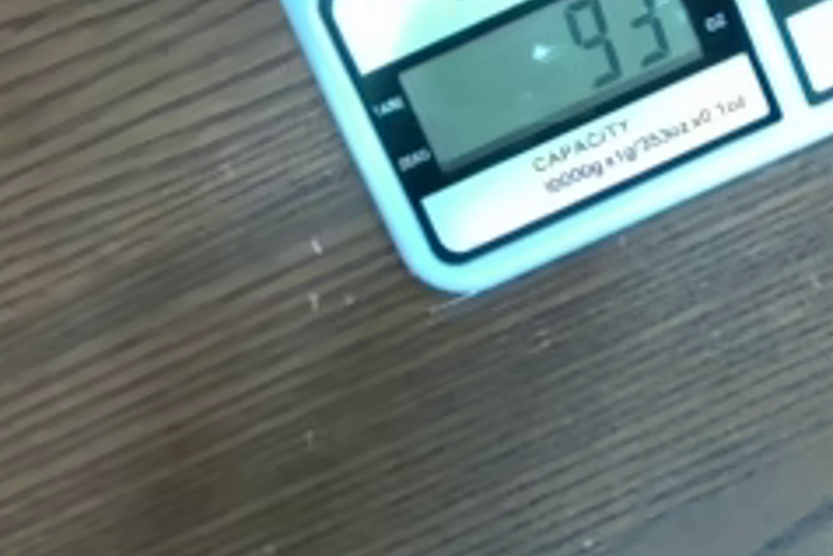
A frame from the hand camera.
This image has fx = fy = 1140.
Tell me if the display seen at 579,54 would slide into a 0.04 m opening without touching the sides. Yes.
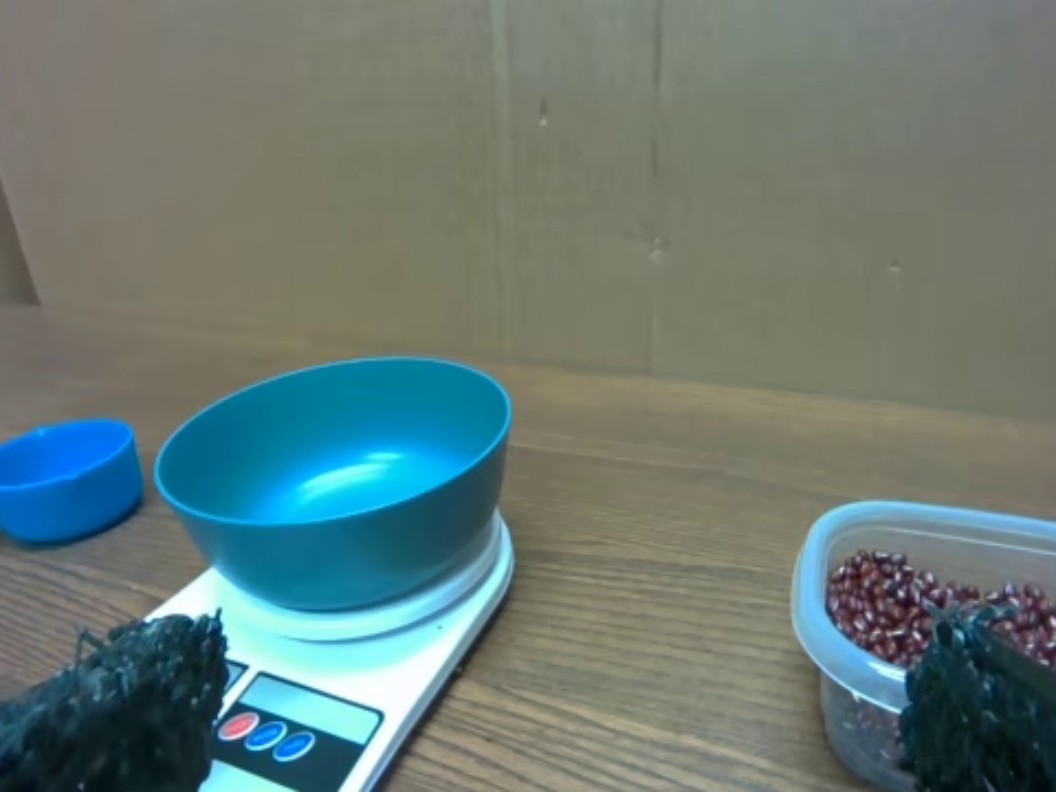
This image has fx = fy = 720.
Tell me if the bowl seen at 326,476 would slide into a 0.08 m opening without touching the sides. No.
